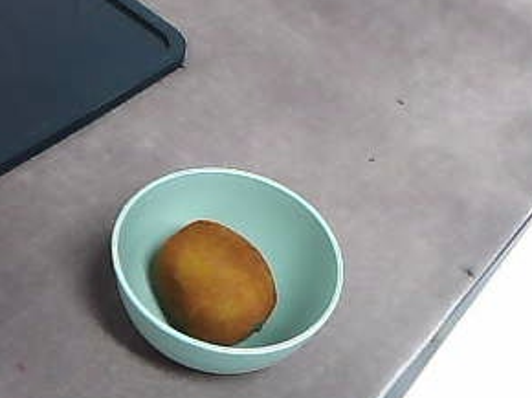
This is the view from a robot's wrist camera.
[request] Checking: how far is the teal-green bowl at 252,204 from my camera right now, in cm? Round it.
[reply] 49 cm
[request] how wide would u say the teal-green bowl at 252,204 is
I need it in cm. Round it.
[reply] 12 cm
